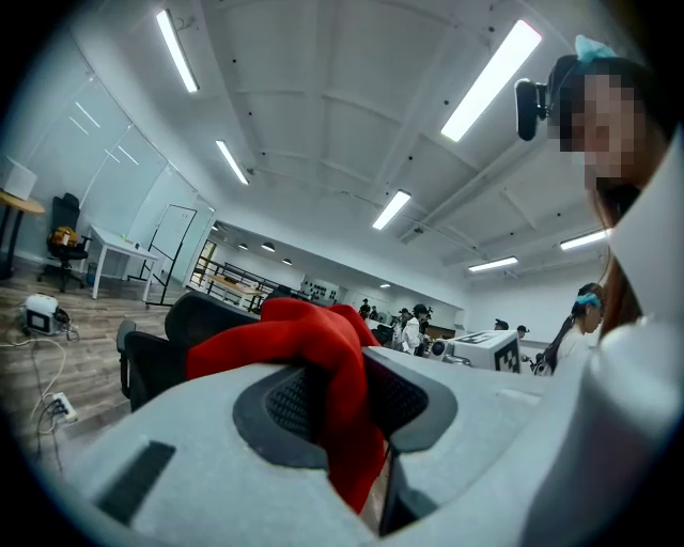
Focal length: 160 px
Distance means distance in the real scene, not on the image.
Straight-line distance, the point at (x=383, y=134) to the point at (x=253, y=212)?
3.85m
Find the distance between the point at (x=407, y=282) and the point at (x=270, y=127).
5.10m
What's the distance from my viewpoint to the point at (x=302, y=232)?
4.29m
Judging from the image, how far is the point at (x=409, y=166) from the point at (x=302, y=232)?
3.04m
